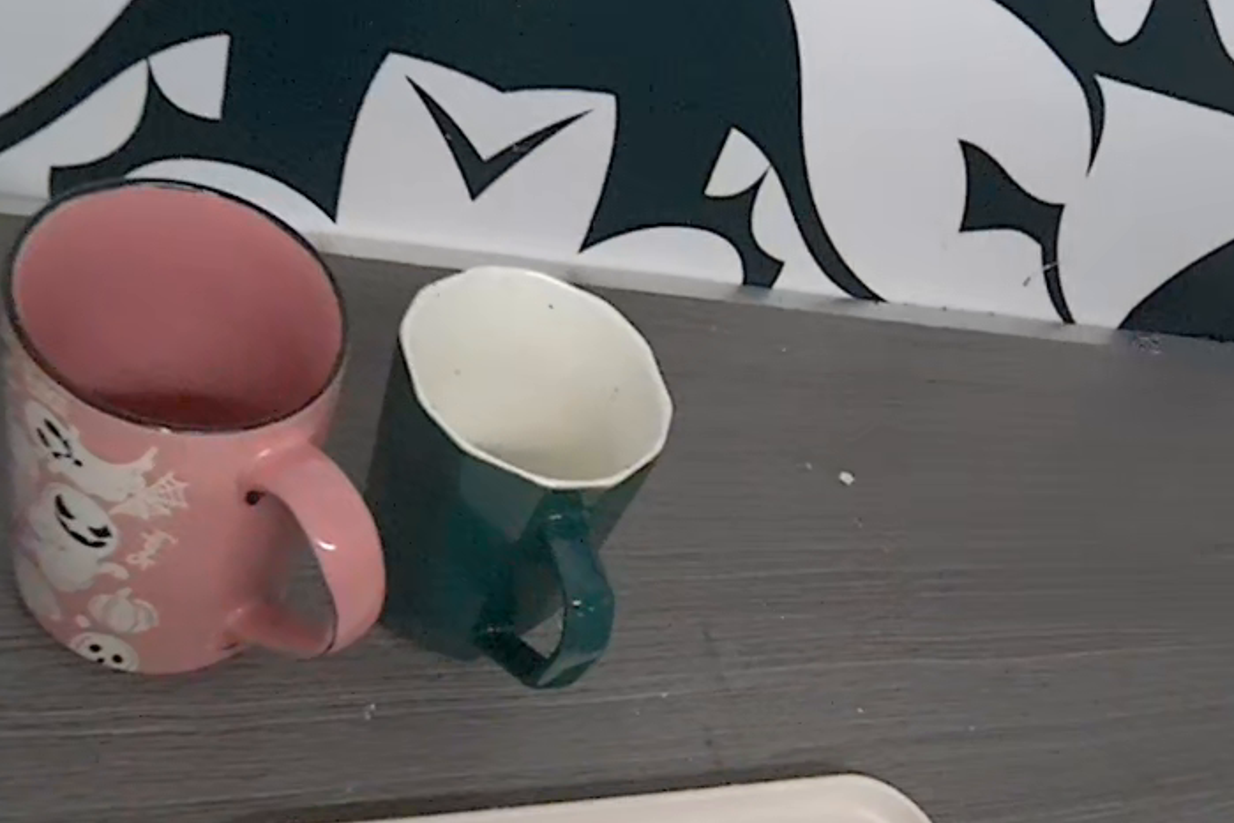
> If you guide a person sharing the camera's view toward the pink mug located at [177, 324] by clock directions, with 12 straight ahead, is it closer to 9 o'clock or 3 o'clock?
9 o'clock
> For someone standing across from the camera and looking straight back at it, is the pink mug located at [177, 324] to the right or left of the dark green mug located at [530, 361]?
right
